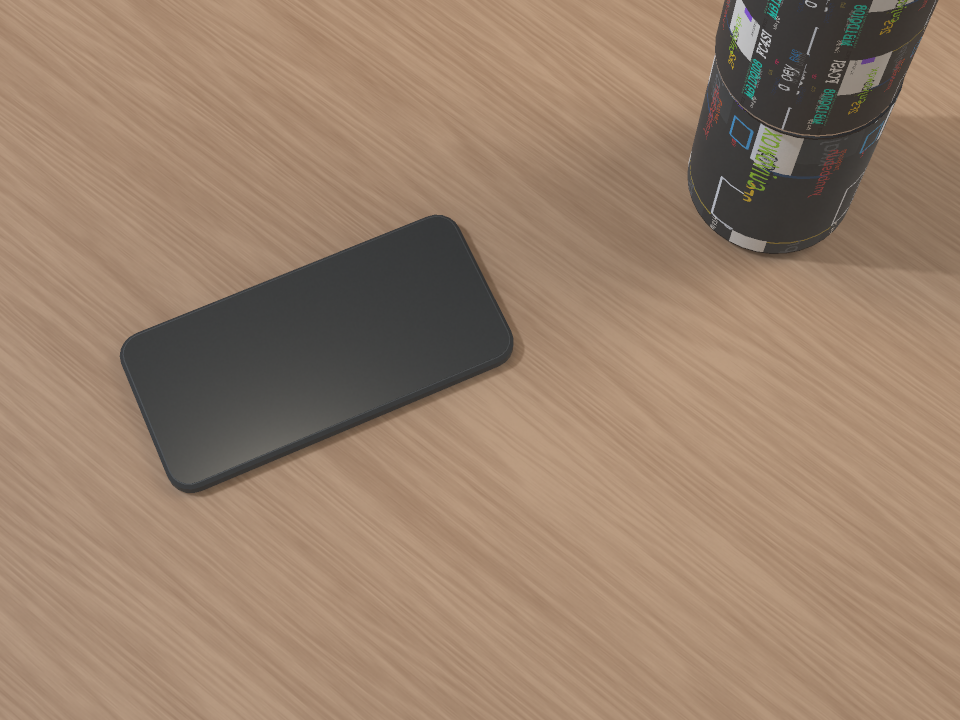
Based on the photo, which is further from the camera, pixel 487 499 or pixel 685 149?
pixel 685 149

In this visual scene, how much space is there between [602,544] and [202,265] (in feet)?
0.703

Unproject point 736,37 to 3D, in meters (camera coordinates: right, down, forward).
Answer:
(0.094, -0.119, 0.642)

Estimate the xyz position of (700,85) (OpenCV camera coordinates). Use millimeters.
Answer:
(102, -127, 804)

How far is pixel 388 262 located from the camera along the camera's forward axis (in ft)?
2.491

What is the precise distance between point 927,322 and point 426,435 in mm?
224

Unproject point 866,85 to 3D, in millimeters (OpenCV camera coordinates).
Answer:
(140, -100, 633)

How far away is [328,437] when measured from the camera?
735 mm

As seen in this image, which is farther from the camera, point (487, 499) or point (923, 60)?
point (923, 60)

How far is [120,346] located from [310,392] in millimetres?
87

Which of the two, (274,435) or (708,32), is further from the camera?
(708,32)

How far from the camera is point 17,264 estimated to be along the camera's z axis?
766 mm

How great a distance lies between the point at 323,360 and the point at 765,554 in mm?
202

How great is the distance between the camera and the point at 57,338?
2.471ft

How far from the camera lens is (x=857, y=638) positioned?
0.706 metres

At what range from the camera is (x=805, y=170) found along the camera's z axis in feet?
2.285

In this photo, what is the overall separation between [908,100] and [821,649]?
26.2cm

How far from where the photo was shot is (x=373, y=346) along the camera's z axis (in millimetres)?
744

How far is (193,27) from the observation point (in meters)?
0.814

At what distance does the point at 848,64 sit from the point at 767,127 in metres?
0.063

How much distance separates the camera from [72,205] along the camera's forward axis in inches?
30.62
